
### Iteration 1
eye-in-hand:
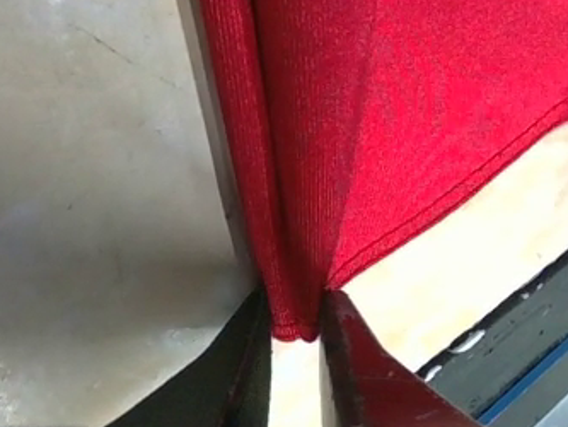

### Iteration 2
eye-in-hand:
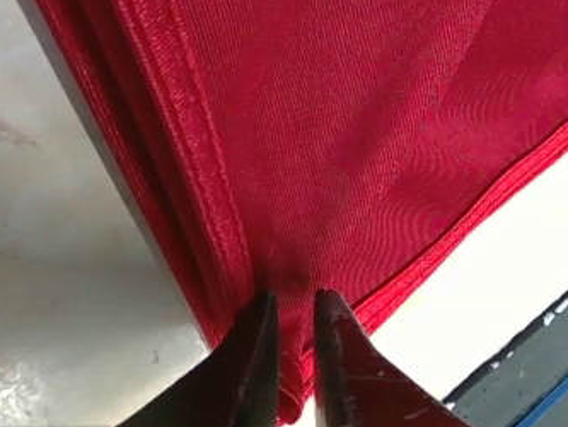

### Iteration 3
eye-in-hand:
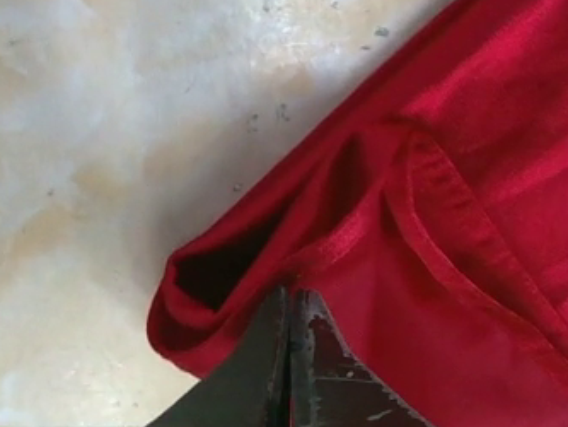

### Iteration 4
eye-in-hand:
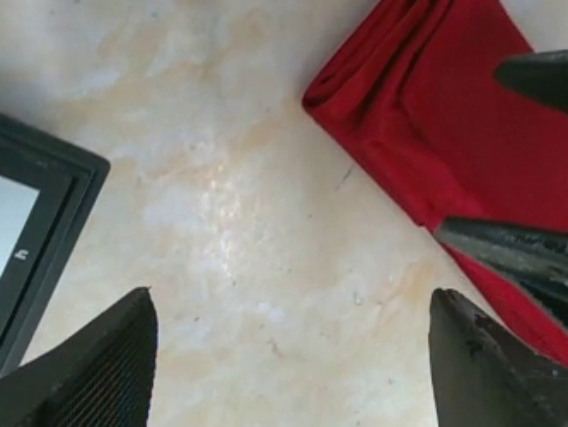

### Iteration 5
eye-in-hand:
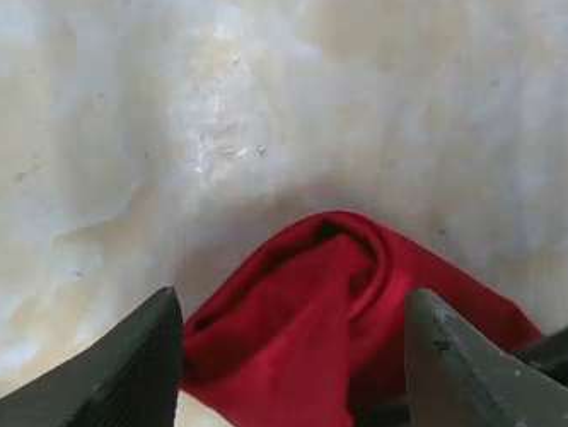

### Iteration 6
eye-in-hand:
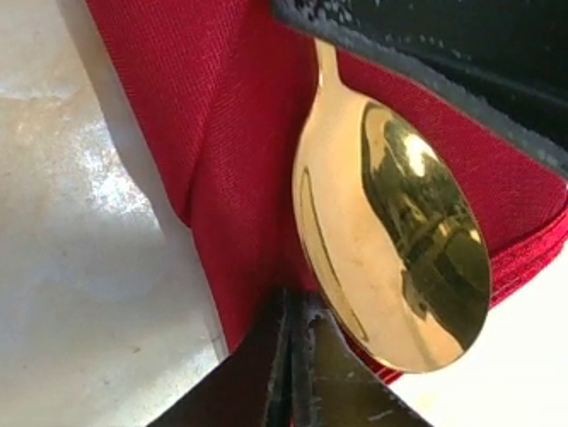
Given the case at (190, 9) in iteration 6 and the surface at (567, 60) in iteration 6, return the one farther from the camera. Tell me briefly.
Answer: The case at (190, 9) in iteration 6, it's more distant.
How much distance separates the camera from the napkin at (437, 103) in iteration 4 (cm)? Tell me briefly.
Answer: It's roughly 26.8 centimetres from the lens.
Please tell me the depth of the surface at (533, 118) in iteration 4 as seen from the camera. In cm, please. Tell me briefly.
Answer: I'd estimate 29.4 centimetres.
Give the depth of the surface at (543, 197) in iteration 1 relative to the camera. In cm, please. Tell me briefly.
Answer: Maybe 22.0 centimetres.
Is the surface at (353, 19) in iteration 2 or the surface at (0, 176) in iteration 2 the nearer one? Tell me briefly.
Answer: The surface at (0, 176) in iteration 2, it seems.
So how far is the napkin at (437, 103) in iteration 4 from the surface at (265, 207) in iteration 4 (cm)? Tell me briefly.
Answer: ~7.3 centimetres
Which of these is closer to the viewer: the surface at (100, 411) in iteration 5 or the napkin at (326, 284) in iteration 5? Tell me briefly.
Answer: It's the surface at (100, 411) in iteration 5.
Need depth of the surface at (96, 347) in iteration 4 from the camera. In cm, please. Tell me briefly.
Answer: Roughly 10.9 centimetres.
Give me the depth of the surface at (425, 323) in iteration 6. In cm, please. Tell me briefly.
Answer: Approximately 13.6 centimetres.
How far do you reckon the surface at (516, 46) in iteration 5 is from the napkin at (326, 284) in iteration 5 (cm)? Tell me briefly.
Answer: Just about 10.3 centimetres.
